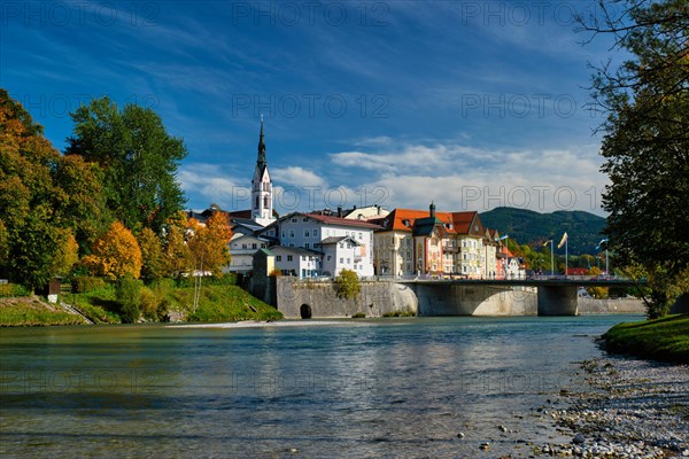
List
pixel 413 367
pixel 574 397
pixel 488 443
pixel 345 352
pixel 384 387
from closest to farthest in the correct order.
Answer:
pixel 488 443 < pixel 574 397 < pixel 384 387 < pixel 413 367 < pixel 345 352

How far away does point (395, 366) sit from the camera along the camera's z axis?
3244 cm

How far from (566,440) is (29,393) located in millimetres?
16753

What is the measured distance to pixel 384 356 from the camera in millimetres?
38031

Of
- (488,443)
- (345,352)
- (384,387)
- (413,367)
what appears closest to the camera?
(488,443)

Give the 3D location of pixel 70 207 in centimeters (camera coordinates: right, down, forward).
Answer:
(-2690, -220, 7256)

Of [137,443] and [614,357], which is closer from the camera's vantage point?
[137,443]

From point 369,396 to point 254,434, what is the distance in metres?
6.78

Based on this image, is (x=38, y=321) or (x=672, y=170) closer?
(x=672, y=170)

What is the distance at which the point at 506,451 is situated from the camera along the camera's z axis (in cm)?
1441

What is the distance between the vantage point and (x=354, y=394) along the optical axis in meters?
23.5

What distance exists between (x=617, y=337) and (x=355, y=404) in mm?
24616

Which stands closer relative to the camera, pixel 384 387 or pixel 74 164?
pixel 384 387

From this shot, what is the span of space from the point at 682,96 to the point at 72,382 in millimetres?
21423

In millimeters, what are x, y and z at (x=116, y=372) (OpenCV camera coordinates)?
(-9067, 5687, 29391)

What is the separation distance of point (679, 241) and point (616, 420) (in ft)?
36.1

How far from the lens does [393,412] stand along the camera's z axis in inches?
777

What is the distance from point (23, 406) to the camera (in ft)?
68.0

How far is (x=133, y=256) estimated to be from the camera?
7862 centimetres

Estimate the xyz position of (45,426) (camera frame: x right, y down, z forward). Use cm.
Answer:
(-726, 478, 1792)

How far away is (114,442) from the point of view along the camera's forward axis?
16.1 meters

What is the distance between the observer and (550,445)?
1438 centimetres

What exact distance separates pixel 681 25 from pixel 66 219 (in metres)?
67.5
